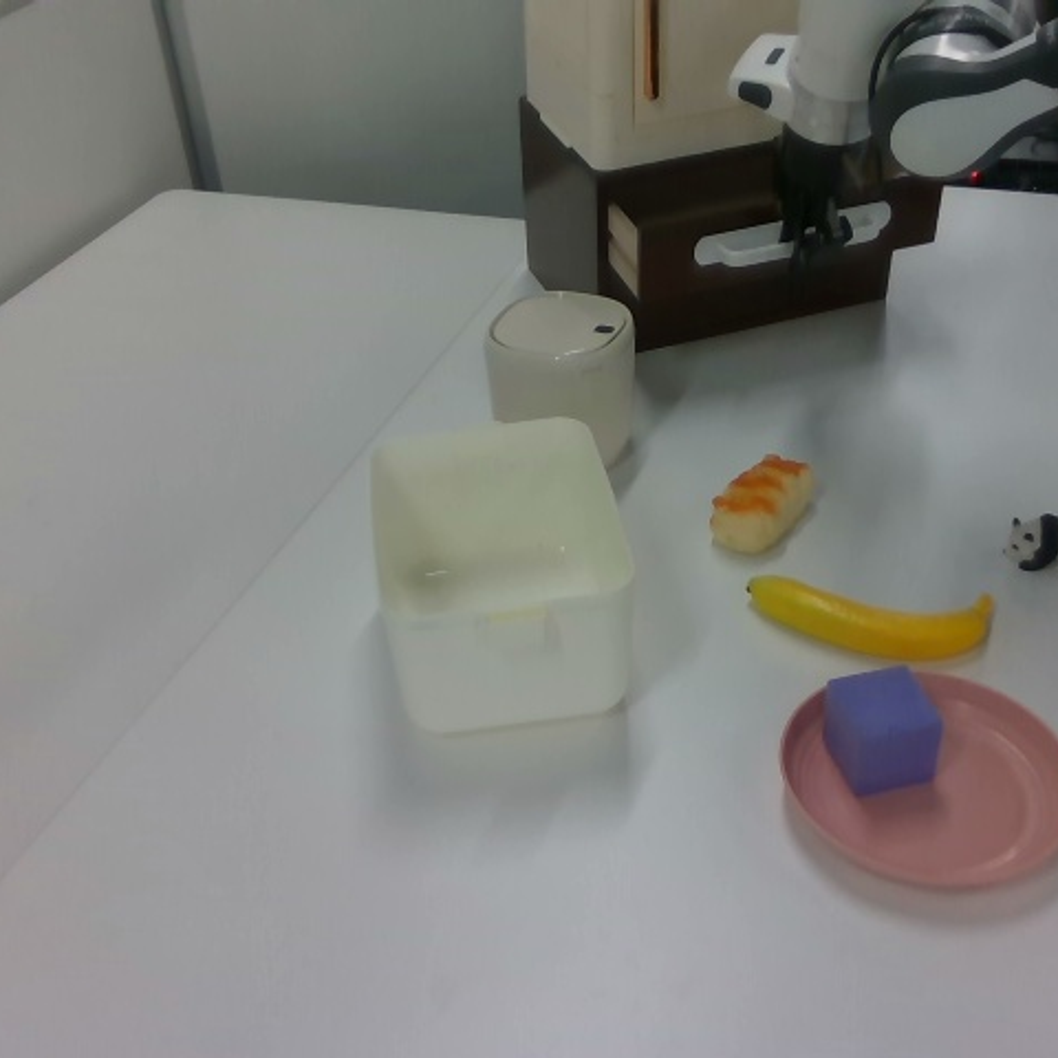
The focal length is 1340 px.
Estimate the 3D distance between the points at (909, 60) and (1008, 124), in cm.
8.8
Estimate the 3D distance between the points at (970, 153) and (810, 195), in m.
0.237
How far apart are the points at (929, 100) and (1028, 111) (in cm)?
6.8
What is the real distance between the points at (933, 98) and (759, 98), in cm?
20.6
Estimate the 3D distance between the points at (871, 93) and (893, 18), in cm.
7.3
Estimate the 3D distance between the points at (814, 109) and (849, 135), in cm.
4.1
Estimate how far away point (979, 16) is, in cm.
98.6
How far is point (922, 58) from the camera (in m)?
0.976
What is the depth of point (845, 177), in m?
1.174
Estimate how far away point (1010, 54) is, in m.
0.936
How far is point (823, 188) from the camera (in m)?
1.178
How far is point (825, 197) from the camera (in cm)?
118.6
